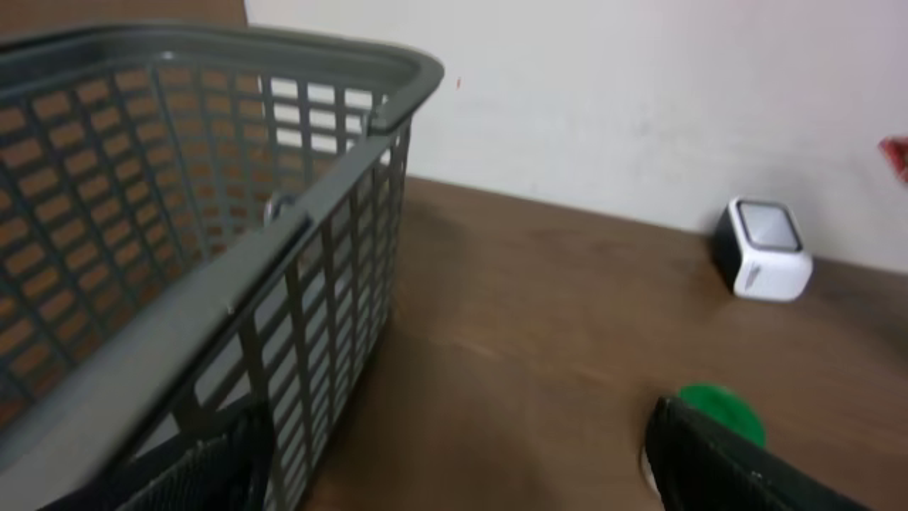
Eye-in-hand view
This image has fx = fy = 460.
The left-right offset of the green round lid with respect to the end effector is 8.0in to the right.
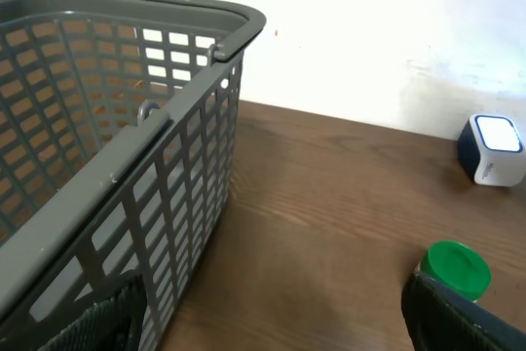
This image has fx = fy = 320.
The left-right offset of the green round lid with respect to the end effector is 8.0in to the right.
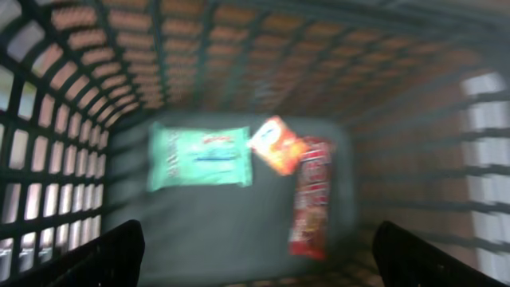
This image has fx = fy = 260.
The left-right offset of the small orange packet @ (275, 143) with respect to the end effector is 1.0in to the right.
